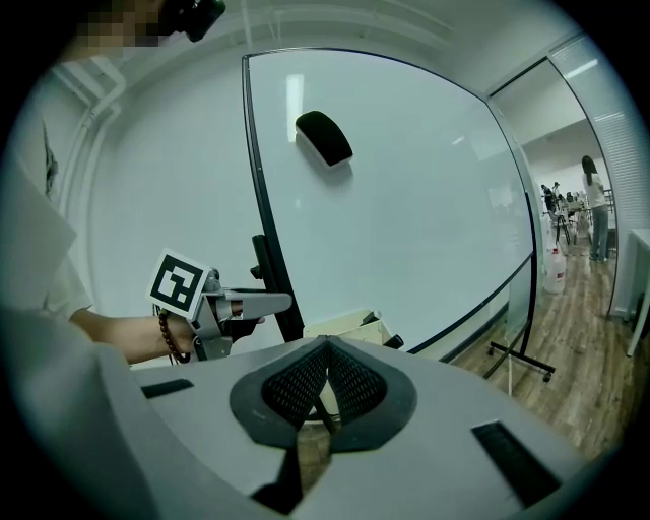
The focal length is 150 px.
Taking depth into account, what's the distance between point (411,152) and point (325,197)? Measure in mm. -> They're about 244mm apart.
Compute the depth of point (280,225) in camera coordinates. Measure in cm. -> 25cm.
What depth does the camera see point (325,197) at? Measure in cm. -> Looks like 26cm.
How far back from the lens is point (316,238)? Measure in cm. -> The camera is 26cm from point (316,238).
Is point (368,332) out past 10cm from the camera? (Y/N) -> Y
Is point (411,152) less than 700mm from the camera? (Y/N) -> Y
